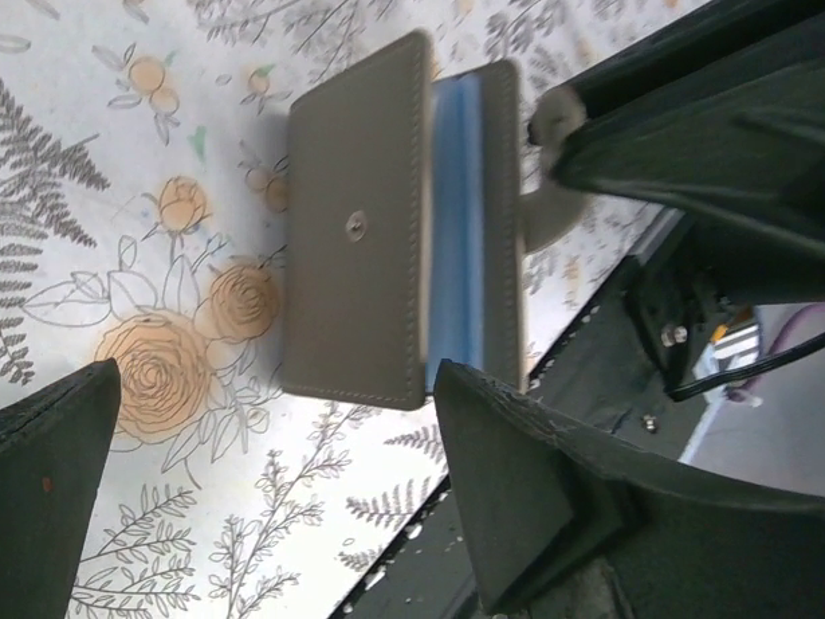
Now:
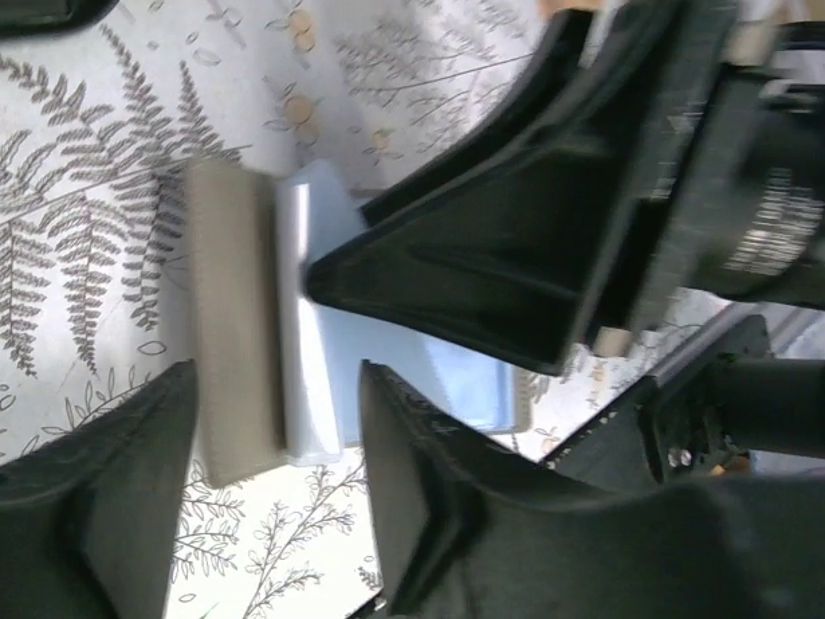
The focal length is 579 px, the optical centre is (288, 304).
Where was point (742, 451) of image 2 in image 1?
[743, 308]
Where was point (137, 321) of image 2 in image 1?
[9, 378]
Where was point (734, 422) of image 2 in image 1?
[728, 281]
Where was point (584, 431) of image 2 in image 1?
[566, 337]
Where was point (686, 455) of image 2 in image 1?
[680, 332]
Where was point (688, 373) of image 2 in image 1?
[672, 242]
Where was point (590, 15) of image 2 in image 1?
out of view
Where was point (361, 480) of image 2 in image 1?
[322, 465]
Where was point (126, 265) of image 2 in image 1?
out of view
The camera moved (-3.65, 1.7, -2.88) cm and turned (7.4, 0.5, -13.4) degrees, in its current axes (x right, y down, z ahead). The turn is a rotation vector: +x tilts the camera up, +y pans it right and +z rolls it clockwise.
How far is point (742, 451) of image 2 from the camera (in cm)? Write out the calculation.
Same point in image 1: (743, 308)
Lens distortion: small
Without the rotation = (743, 308) rotated by (-7.4, -0.5, 13.4) degrees = (722, 489)
Shift in y = 489 − 451 = 38 px
Pixels from centre = 489 − 304 = 185 px
Depth = (focal length × move down − pixels from centre × move ahead) / shift = (579 × 1.7 − 185 × (-2.88)) / 38 = (984.3 − (-532.8)) / 38 = 1517.1 / 38 = 39.9 cm
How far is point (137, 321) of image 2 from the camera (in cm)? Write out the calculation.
Same point in image 1: (9, 378)
Lens distortion: small
Without the rotation = (9, 378) rotated by (-7.4, -0.5, 13.4) degrees = (-21, 386)
Shift in x = -21 − 137 = -158 px
Pixels from centre = -21 − 288 = -309 px
Depth = (focal length × move right − pixels from centre × move ahead) / shift = (579 × (-3.65) − (-309) × (-2.88)) / (-158) = (-2113.35 − 889.92) / (-158) = -3003.27 / (-158) = 19.0 cm
